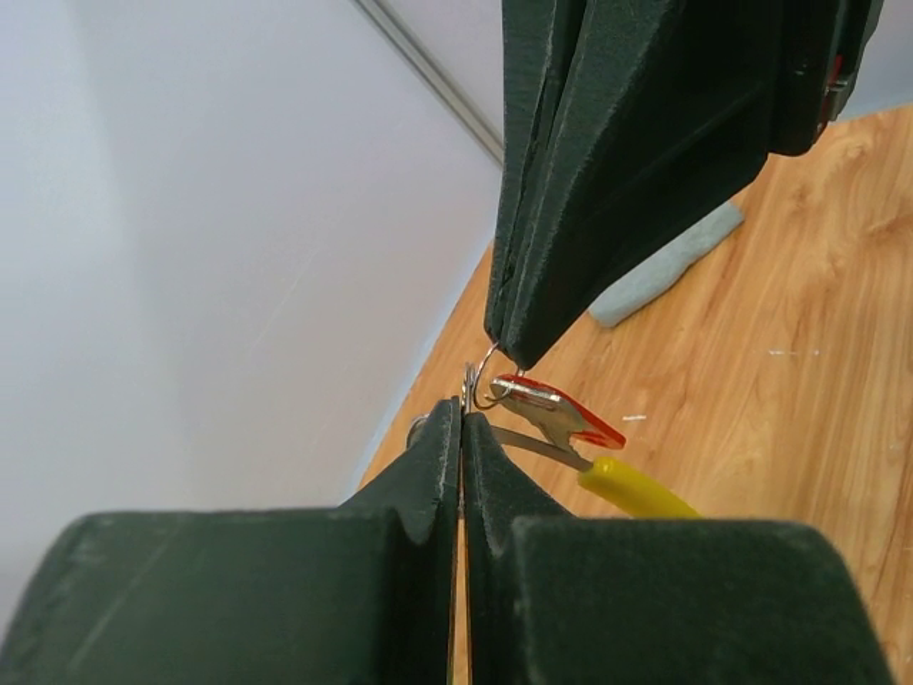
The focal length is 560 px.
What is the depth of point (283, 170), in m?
0.760
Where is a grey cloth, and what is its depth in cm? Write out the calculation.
Pixel: (658, 274)
Endpoints: (597, 318), (741, 213)
Apparent size = sqrt((741 - 597)**2 + (318 - 213)**2) = 178 px
True size ~ 19.0 cm
Depth = focal length * true size / apparent size = 560 * 19.0 / 178 = 59.8 cm
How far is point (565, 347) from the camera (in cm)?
68.9
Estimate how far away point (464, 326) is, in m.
0.874
